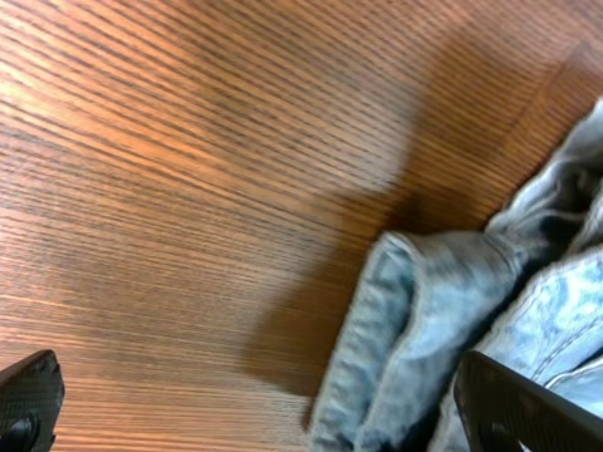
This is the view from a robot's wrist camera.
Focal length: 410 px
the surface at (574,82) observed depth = 15.6 cm
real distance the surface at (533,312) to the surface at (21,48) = 17.4 cm
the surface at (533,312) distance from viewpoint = 14.8 cm
